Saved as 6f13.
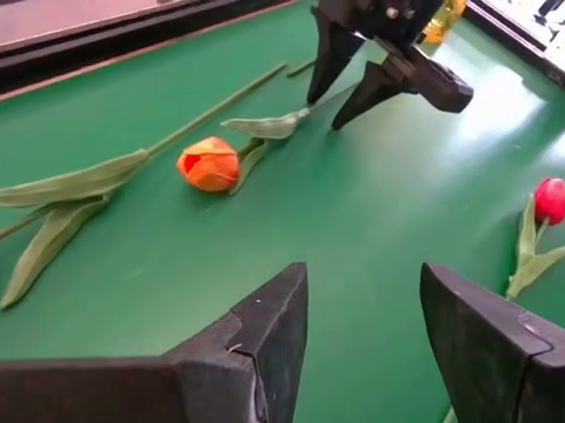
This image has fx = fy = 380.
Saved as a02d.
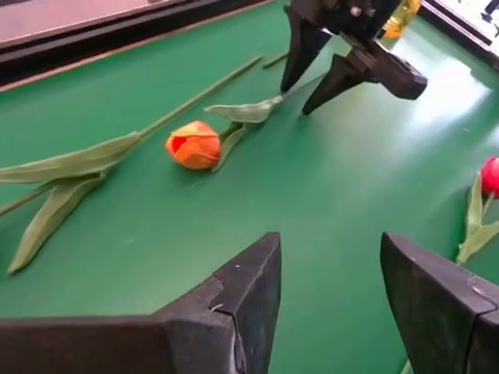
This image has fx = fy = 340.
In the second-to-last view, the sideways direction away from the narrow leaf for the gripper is right.
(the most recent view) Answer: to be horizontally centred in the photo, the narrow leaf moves right.
